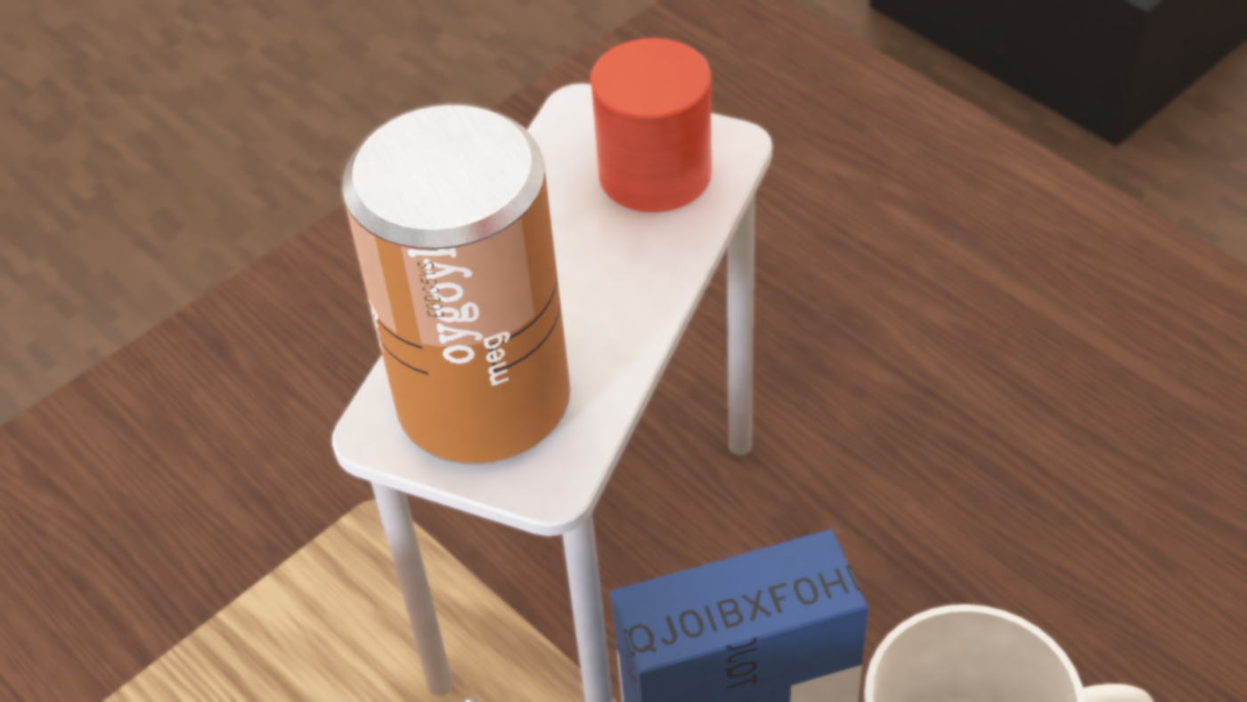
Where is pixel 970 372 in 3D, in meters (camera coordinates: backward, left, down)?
(-0.903, -0.183, 0.012)

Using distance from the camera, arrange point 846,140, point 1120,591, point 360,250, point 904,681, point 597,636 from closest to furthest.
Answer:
point 360,250 → point 597,636 → point 904,681 → point 1120,591 → point 846,140

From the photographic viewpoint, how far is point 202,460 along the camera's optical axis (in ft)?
2.92

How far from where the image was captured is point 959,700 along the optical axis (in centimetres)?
77.5

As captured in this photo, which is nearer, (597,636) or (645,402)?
(645,402)

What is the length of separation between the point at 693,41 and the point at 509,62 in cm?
143.2

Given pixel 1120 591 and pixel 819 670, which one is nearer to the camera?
pixel 819 670

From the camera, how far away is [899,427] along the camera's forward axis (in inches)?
34.75

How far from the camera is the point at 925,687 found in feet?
2.52

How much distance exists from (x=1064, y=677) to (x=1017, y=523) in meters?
0.14

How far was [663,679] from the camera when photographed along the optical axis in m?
0.60

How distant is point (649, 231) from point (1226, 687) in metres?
0.34

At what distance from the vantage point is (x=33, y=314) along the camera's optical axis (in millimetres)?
2212

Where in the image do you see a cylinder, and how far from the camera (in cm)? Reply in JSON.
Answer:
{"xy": [653, 125], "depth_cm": 66.8}

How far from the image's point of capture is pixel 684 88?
0.67 meters

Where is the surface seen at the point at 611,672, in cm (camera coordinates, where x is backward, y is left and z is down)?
(-79.8, 0.6, 15.0)

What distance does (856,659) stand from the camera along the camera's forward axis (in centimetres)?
63.7

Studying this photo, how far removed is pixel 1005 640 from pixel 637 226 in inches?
9.32
